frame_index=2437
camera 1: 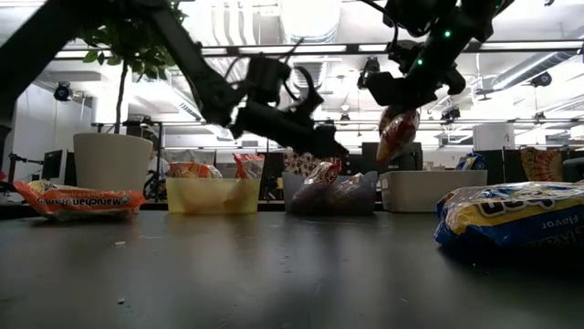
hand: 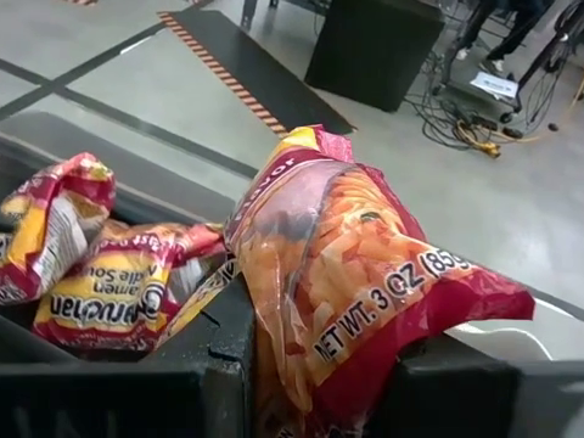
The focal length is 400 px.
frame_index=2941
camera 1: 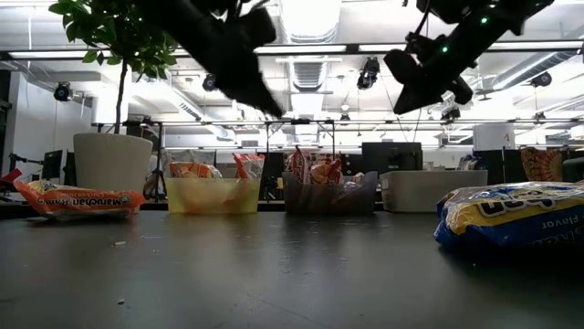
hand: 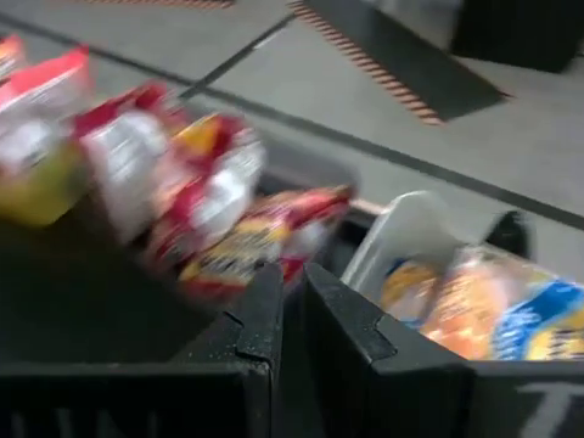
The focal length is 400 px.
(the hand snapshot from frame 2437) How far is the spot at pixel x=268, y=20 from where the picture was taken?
290cm
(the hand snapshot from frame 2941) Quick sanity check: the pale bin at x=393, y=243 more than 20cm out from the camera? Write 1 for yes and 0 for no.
1
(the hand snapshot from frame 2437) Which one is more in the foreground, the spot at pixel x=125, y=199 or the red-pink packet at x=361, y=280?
The red-pink packet at x=361, y=280
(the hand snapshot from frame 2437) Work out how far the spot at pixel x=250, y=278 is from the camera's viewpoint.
8cm
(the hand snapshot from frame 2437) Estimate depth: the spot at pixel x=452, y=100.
276cm
